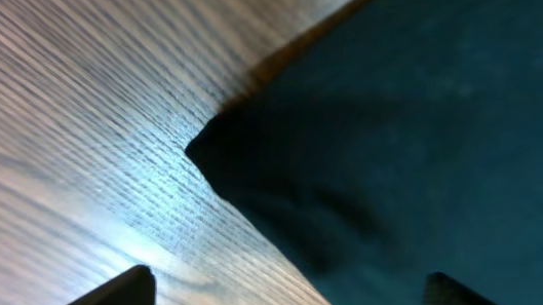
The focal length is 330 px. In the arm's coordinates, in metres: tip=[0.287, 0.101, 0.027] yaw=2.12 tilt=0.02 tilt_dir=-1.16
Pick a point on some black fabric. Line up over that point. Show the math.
Black fabric: at (416, 160)
Where the gripper would land: (291, 211)
Gap right in the picture ≈ 0.044 m
Gap up in the picture ≈ 0.024 m
Picture right, in the arm's axes = (cos(yaw), sin(yaw)) = (cos(2.12), sin(2.12)) = (-0.522, 0.853)
Picture up, in the arm's axes = (-sin(yaw), cos(yaw)) = (-0.853, -0.522)
Move = gap right * picture right + gap up * picture up = 0.044 * (-0.522, 0.853) + 0.024 * (-0.853, -0.522) = (-0.043, 0.025) m
Target = tip + move = (0.287, 0.101) + (-0.043, 0.025) = (0.244, 0.126) m
Length of the move = sqrt((-0.043)^2 + 0.025^2) = 0.050 m
Lined up to begin with (within 0.02 m)? 0.050 >= 0.02, so no
